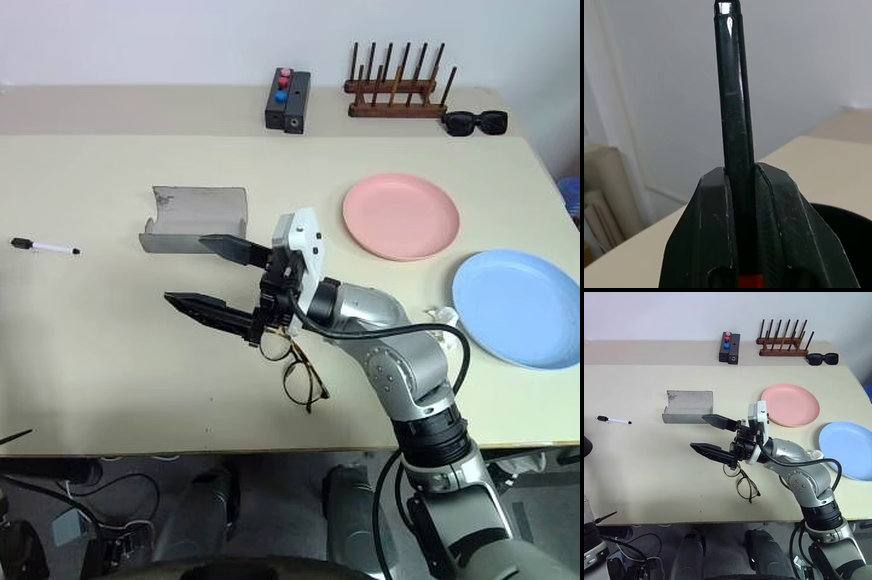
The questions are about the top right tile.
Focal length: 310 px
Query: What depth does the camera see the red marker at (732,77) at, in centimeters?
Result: 9.4 centimeters
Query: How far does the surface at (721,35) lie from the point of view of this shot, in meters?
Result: 0.096 meters
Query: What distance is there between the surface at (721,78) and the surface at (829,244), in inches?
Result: 2.2 inches
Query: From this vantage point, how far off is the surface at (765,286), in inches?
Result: 2.7 inches
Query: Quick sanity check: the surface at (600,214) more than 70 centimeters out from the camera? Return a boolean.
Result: True
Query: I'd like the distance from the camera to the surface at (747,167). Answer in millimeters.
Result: 91 millimeters
